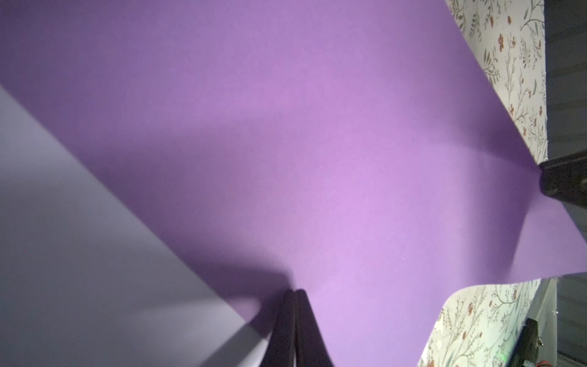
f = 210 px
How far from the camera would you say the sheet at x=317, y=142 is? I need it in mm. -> Approximately 94 millimeters.
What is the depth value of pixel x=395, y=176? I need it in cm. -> Roughly 12.4 centimeters from the viewpoint.
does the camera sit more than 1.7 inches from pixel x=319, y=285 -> yes
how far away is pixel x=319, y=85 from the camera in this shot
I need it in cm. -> Roughly 9.3 centimeters from the viewpoint.
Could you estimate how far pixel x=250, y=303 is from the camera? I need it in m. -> Close to 0.088 meters.
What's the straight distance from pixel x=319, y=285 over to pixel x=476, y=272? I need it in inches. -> approx 7.7 inches
